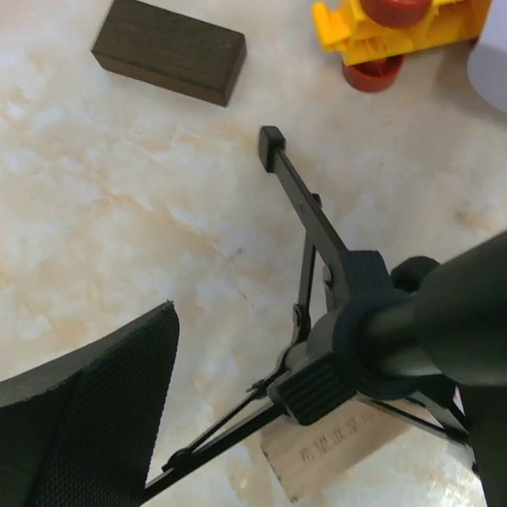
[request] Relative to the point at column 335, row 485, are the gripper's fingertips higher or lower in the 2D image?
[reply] higher
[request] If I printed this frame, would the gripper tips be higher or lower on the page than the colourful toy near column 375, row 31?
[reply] lower
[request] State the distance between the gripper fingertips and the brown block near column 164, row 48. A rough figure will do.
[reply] roughly 0.13 metres
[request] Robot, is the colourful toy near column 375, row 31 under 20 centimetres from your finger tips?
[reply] yes
